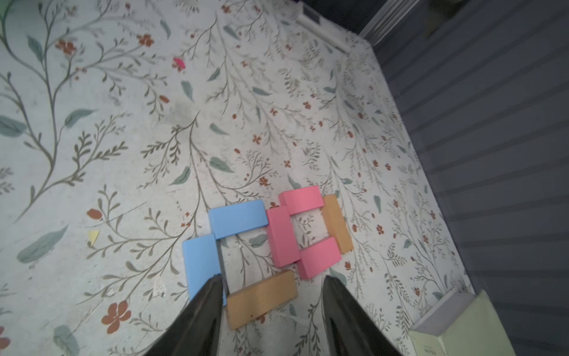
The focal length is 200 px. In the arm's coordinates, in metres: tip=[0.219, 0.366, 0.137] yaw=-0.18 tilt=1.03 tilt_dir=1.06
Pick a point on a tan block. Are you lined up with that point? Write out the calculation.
Tan block: pixel (271, 292)
Where the gripper would land if it went straight down: (213, 287)
Error right in the picture ≈ 0.057 m
Error up in the picture ≈ -0.004 m
Picture right, in the arm's axes = (cos(yaw), sin(yaw)) = (cos(-0.18), sin(-0.18)) = (0.984, -0.179)
Picture up, in the arm's axes = (-sin(yaw), cos(yaw)) = (0.179, 0.984)
Move = error right · picture right + error up · picture up = 0.057 · (0.984, -0.179) + (-0.004) · (0.179, 0.984) = (0.055, -0.014) m
Goal = tip + move = (0.219, 0.366) + (0.055, -0.014) = (0.274, 0.352) m
Distance to move = √(0.055² + (-0.014)²) = 0.057 m
Lined up (within 0.02 m)? 0.057 ≥ 0.02, so no
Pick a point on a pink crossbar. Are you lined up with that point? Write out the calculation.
Pink crossbar: pixel (321, 255)
Where the gripper would land if it went straight down: (213, 287)
Error right in the picture ≈ 0.124 m
Error up in the picture ≈ 0.035 m
Picture right, in the arm's axes = (cos(yaw), sin(yaw)) = (cos(-0.18), sin(-0.18)) = (0.984, -0.179)
Picture up, in the arm's axes = (-sin(yaw), cos(yaw)) = (0.179, 0.984)
Move = error right · picture right + error up · picture up = 0.124 · (0.984, -0.179) + 0.035 · (0.179, 0.984) = (0.128, 0.012) m
Goal = tip + move = (0.219, 0.366) + (0.128, 0.012) = (0.347, 0.378) m
Distance to move = √(0.128² + 0.012²) = 0.129 m
Lined up (within 0.02 m)? 0.129 ≥ 0.02, so no
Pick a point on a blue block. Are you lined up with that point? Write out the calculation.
Blue block: pixel (234, 219)
Where the gripper would land if it went straight down: (213, 287)
Error right in the picture ≈ 0.008 m
Error up in the picture ≈ 0.059 m
Picture right, in the arm's axes = (cos(yaw), sin(yaw)) = (cos(-0.18), sin(-0.18)) = (0.984, -0.179)
Picture up, in the arm's axes = (-sin(yaw), cos(yaw)) = (0.179, 0.984)
Move = error right · picture right + error up · picture up = 0.008 · (0.984, -0.179) + 0.059 · (0.179, 0.984) = (0.018, 0.057) m
Goal = tip + move = (0.219, 0.366) + (0.018, 0.057) = (0.237, 0.423) m
Distance to move = √(0.018² + 0.057²) = 0.060 m
Lined up (within 0.02 m)? 0.060 ≥ 0.02, so no
